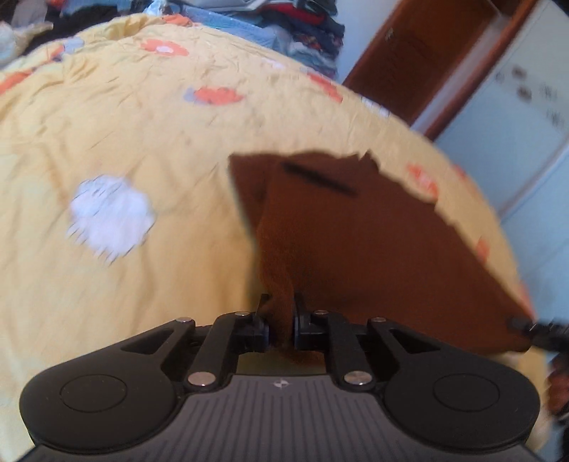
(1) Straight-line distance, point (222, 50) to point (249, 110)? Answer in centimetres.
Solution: ~25.0 cm.
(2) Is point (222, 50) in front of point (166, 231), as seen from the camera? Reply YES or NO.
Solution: NO.
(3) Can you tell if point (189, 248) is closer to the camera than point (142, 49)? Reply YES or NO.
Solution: YES.
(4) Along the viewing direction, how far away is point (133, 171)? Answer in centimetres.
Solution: ~18.4 cm.
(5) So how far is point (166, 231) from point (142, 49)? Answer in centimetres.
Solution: ~36.0 cm.
